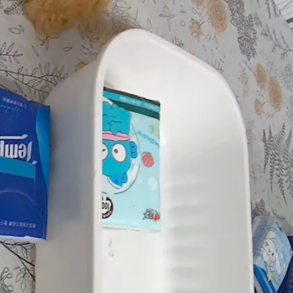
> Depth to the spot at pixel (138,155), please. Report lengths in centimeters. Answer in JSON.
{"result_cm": 23.5}
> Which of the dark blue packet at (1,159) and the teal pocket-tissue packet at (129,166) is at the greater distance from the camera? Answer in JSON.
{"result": "teal pocket-tissue packet"}
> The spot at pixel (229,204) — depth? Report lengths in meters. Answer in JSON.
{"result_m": 0.330}
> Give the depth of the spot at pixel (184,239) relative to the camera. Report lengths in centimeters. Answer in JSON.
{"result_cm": 33.9}
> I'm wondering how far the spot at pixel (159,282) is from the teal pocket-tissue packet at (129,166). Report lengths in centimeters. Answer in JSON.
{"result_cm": 14.1}
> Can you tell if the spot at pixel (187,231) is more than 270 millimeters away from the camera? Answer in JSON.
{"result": true}
